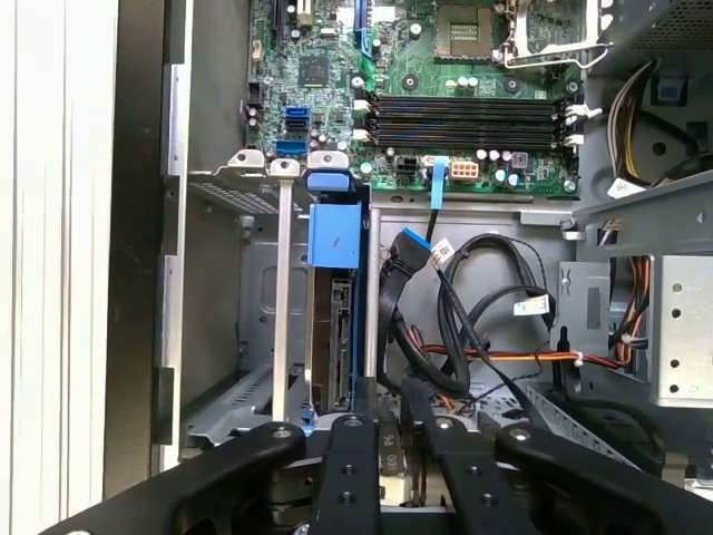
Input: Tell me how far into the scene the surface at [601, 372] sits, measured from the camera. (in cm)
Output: Roughly 27.9 cm
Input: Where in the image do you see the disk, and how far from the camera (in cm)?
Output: [335, 336], 19.0 cm
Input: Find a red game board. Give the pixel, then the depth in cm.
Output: Not in this picture
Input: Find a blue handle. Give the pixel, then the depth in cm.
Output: [335, 234], 18.5 cm
